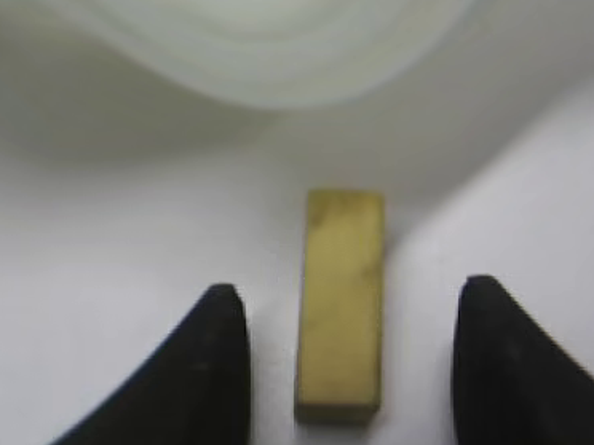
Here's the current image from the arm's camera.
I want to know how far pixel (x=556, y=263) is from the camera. 12.6 cm
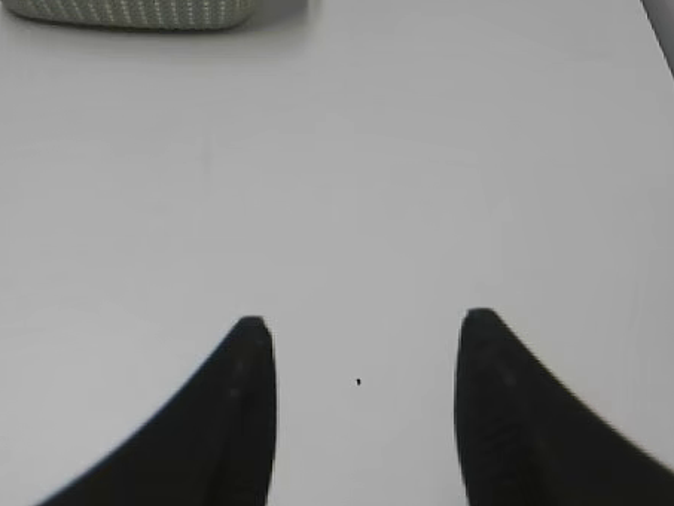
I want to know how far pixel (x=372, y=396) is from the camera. 35.4 cm
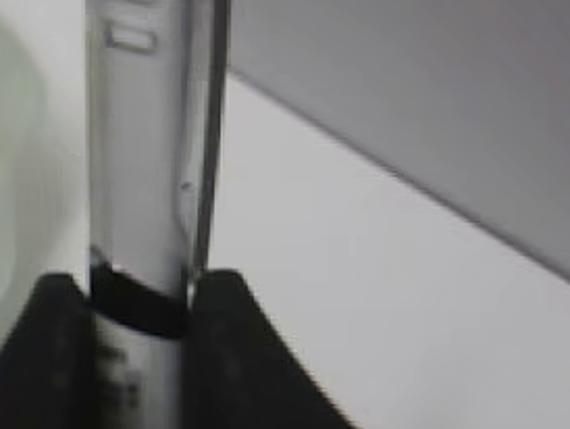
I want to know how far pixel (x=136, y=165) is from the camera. 10.4 cm
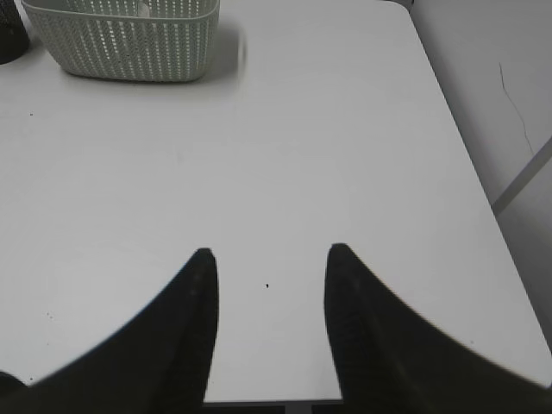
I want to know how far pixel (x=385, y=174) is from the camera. 44.2 cm
